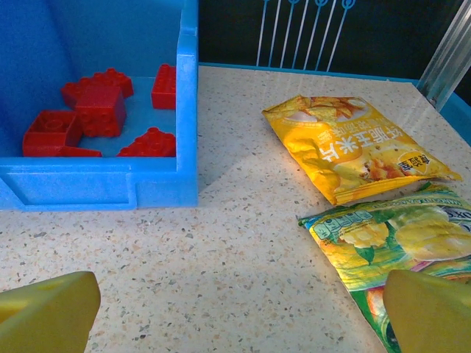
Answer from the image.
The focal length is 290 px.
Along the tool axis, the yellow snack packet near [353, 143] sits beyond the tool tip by 18 centimeters.
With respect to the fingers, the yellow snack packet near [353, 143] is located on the right.
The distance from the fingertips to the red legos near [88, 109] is 22 centimeters.
